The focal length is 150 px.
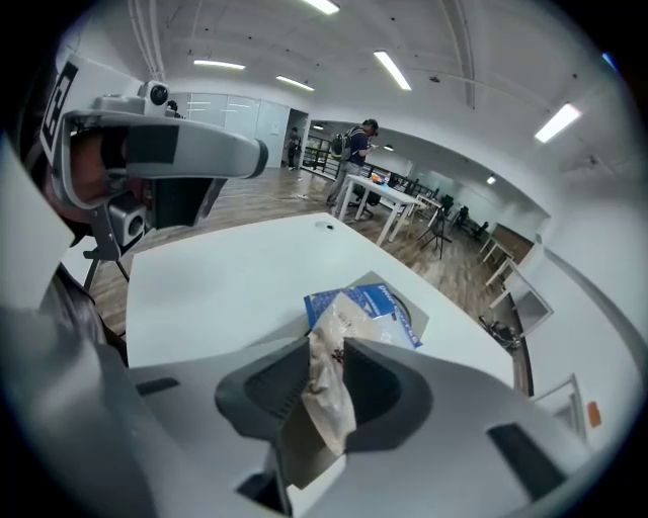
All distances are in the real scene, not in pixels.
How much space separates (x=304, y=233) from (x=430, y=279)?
2086 millimetres

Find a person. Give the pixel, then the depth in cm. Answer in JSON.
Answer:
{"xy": [359, 147], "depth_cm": 197.3}

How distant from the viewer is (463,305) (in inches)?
63.00

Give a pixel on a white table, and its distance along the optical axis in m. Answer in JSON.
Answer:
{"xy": [387, 190], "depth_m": 1.786}

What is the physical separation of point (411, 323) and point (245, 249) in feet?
1.073

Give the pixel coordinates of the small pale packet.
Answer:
(326,390)

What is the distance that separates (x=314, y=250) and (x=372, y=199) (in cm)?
260.7

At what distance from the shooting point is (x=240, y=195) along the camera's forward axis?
2.381 m

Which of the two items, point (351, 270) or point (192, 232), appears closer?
point (351, 270)

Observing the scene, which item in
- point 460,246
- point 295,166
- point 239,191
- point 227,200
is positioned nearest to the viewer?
point 227,200

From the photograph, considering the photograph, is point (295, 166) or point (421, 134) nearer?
point (421, 134)

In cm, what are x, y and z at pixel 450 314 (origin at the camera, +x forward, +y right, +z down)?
(30.5, 30.5, 12.7)

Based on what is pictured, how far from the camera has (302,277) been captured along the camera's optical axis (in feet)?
0.939

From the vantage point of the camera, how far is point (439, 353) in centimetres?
21.9

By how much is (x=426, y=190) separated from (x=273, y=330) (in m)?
6.052

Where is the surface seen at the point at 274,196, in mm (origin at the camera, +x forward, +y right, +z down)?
(2674, -960, -1243)

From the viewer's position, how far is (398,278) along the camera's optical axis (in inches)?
14.18

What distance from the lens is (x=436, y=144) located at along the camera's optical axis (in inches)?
102.62

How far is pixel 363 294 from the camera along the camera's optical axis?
182 millimetres

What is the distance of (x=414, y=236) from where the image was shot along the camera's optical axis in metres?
2.880
